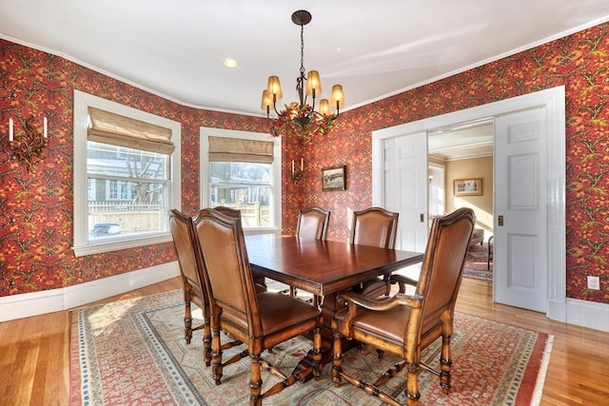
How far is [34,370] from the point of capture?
5.93 ft

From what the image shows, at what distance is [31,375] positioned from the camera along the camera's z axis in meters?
1.76

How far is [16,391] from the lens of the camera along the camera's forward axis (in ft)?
5.27

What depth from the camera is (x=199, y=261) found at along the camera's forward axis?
5.64 feet

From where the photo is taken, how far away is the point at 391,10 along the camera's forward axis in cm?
215

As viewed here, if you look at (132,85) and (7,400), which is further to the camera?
(132,85)

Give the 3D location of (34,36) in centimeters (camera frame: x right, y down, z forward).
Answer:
(-250, -154, 254)

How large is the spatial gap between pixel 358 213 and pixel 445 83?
1976mm

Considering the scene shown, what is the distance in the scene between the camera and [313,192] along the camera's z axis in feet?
16.1

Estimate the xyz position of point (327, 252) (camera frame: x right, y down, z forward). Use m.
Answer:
(0.18, 0.38, 2.13)

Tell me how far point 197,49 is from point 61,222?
7.50ft

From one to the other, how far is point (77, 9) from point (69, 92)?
3.62 ft

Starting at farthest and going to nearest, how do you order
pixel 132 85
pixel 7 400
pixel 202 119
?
pixel 202 119 → pixel 132 85 → pixel 7 400

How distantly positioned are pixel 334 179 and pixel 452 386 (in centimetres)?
328

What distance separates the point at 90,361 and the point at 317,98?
3693 mm

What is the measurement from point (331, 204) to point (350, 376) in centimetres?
319

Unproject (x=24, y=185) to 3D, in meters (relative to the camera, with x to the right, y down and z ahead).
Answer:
(-2.70, -0.17, 2.65)

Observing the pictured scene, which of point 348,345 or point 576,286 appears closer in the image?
point 348,345

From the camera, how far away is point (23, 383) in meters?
1.67

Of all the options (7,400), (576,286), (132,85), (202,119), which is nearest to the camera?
(7,400)

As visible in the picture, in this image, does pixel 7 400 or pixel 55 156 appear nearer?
pixel 7 400

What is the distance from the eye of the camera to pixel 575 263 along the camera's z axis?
2.47 m

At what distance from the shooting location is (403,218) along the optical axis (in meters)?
3.88
